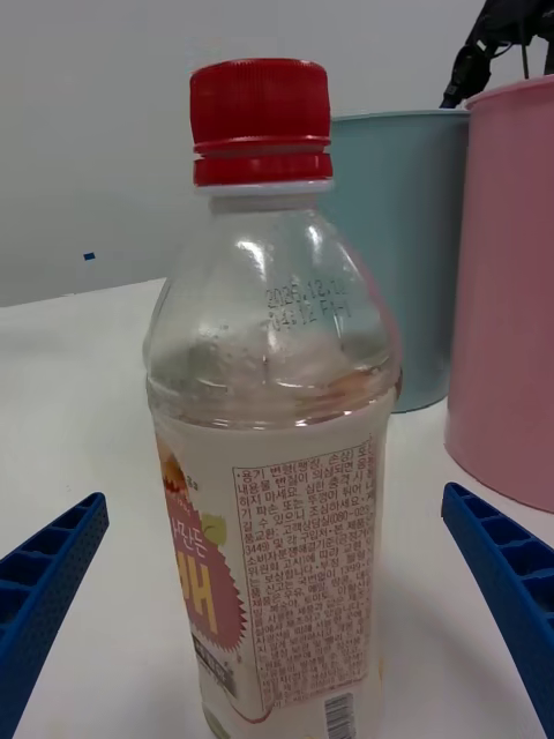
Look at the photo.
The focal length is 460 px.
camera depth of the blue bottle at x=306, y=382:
No blue bottle in this image.
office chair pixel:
Not in the image.
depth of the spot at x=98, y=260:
1345 millimetres.
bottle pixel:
x=278, y=439
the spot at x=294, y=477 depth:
100 millimetres.
